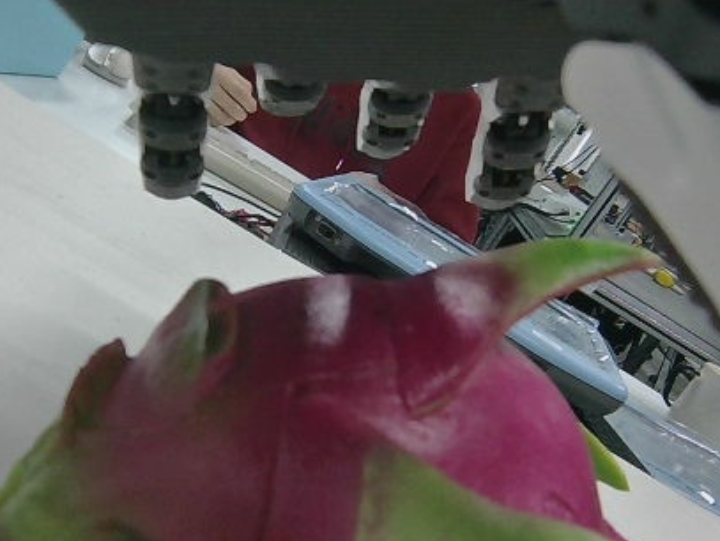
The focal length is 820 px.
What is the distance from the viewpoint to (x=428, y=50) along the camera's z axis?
94mm

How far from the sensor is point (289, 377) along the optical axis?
14.4cm

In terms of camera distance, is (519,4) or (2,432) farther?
(2,432)

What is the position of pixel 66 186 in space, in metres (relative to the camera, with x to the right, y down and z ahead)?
(-0.144, -0.041, 0.395)

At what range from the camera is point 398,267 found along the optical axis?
0.600 meters

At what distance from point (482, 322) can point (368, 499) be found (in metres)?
0.047

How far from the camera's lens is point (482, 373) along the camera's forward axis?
15.8 cm

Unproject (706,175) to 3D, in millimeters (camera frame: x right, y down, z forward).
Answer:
(34, -9, 81)

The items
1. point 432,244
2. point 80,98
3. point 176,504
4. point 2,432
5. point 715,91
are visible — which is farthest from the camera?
point 80,98

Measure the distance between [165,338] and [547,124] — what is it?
0.287 ft

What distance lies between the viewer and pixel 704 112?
0.079 metres

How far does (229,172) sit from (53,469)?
0.780 meters

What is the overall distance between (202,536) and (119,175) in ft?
1.152

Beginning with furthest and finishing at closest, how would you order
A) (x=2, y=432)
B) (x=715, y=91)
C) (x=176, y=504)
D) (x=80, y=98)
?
(x=80, y=98) > (x=2, y=432) > (x=176, y=504) > (x=715, y=91)

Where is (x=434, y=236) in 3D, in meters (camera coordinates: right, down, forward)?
(0.067, -0.031, 0.743)

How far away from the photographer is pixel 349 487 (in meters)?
0.132

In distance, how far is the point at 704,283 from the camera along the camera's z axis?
0.279 ft

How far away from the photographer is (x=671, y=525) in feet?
1.536

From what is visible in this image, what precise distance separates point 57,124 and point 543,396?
384 millimetres

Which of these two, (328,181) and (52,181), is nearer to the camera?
(52,181)

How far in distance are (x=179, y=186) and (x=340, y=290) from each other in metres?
0.039

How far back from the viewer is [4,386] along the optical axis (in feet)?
0.771

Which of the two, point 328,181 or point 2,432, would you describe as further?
point 328,181
